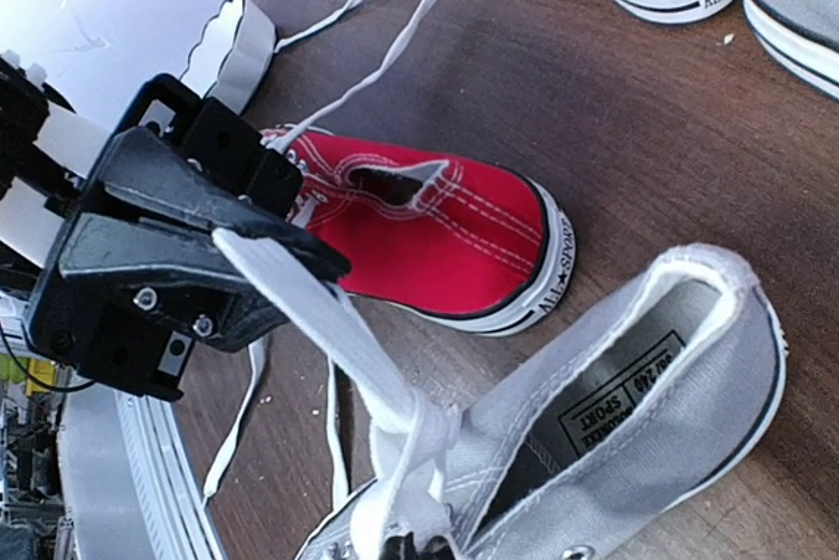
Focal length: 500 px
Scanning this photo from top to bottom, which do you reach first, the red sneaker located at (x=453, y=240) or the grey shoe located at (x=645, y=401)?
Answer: the red sneaker
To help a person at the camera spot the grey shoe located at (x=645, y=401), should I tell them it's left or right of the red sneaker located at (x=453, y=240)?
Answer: right
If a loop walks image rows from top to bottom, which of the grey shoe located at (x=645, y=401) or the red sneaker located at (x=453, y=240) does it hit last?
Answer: the grey shoe
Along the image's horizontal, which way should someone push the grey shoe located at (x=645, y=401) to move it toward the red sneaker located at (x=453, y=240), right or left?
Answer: left
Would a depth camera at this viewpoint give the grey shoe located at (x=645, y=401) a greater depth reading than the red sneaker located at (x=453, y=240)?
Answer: no
